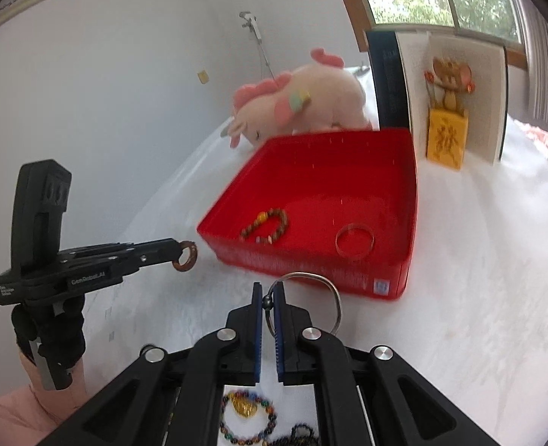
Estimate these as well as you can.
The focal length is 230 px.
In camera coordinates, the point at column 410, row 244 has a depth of 166 mm.
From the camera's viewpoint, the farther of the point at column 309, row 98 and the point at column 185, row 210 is the point at column 185, row 210.
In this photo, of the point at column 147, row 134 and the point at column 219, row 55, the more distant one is the point at column 219, row 55.
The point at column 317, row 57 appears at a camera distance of 375 mm.
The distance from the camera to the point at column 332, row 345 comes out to 68 mm.
